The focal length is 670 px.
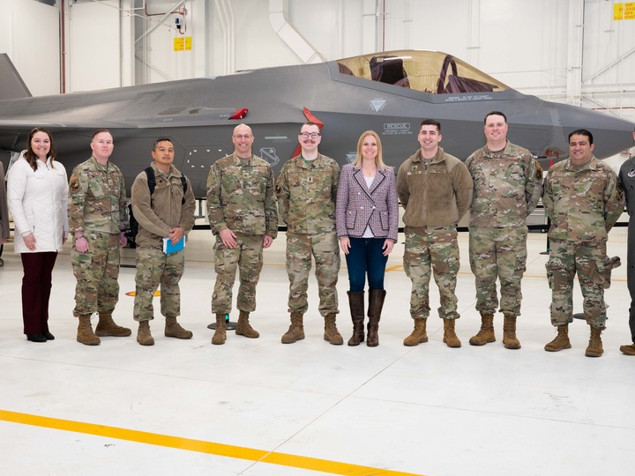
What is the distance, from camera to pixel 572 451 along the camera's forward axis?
338cm

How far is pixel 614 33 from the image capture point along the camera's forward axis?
58.7ft

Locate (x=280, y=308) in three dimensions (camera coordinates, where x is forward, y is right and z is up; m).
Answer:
(7.17, -0.40, -0.76)

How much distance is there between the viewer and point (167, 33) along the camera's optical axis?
22313mm

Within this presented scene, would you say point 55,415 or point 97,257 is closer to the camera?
point 55,415

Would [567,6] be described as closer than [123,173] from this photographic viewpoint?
No

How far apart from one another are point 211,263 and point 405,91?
4.33m

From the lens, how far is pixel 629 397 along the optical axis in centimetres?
428

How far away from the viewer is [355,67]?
9288 mm

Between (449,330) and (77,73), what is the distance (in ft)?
68.0

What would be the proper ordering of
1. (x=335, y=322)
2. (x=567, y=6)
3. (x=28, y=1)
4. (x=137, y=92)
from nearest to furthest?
(x=335, y=322) < (x=137, y=92) < (x=567, y=6) < (x=28, y=1)

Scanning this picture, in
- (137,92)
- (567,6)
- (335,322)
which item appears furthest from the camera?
(567,6)

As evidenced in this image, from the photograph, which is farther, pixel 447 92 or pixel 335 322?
pixel 447 92

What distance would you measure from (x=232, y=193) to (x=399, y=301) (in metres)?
2.91

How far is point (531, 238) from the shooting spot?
15.5 meters

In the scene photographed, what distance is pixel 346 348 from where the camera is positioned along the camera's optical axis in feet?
18.0

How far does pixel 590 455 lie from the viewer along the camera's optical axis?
3345 mm

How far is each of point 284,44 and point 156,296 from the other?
14.8 meters

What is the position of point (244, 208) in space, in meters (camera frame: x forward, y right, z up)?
(5.57, -0.61, 0.25)

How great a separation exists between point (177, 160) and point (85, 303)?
463 centimetres

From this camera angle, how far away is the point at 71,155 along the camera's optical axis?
1079 cm

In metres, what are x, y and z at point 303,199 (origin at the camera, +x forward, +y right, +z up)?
(5.56, -0.12, 0.32)

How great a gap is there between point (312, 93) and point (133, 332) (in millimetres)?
4608
